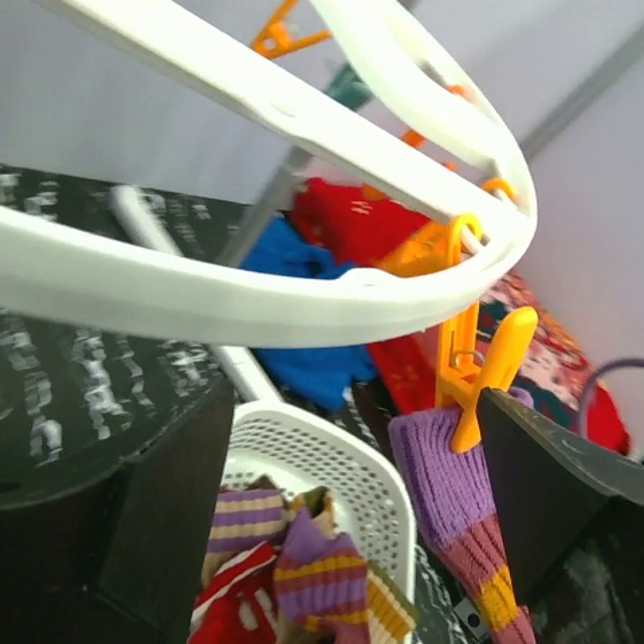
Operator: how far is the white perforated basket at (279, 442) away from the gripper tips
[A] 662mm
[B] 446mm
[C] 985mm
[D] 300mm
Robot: [B]
